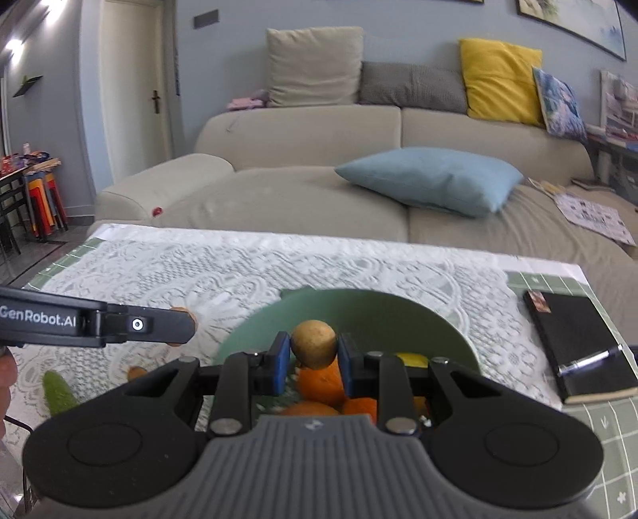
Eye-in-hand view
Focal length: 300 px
Estimate the distance from the camera to the beige sofa at column 319, row 191. (Unit: inches) A rough figure will do. Just the number.
31
What is the distance between point column 241, row 86 and the beige sofa at column 319, row 191, measured point to point (inches)? A rough figure will do. Just the number.
40
How far does the camera sit from point column 217, row 61 (inches)? A rough figure will do. Just the number.
51
How far into the scene is point column 317, row 59, counting from the camera (inches)? A rough figure will do. Just the number.
44
